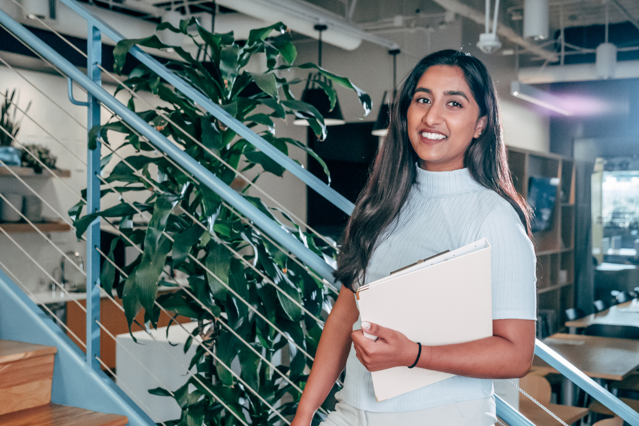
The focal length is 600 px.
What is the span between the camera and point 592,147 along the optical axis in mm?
6441

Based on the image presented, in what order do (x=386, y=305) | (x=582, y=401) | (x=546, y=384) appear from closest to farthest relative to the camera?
(x=386, y=305), (x=546, y=384), (x=582, y=401)

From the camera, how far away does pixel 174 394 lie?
184 cm

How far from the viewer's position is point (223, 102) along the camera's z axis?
1823mm

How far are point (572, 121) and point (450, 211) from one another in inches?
243

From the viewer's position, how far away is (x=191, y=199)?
10.9 feet

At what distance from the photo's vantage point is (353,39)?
4809 mm

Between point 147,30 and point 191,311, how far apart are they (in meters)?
3.32

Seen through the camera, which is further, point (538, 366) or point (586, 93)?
point (586, 93)

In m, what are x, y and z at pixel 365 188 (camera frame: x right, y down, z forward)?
(0.10, -0.05, 1.26)

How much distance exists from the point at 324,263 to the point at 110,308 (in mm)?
3821

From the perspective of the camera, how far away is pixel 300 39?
20.2 ft

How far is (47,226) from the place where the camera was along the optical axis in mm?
4594

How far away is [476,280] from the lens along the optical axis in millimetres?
893

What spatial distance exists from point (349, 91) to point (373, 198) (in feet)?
15.7

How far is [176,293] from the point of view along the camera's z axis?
1845 millimetres

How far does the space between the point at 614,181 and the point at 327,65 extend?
3193mm

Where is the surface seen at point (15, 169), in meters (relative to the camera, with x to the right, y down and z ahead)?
(-2.26, -0.33, 4.43)

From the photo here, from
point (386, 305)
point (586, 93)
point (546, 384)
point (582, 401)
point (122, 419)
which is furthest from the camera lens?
point (586, 93)

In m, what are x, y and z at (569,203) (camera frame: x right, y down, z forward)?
(2.73, -0.11, 6.49)

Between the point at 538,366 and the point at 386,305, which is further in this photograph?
the point at 538,366

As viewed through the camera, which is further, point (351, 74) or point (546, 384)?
point (351, 74)

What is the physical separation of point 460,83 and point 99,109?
112 cm
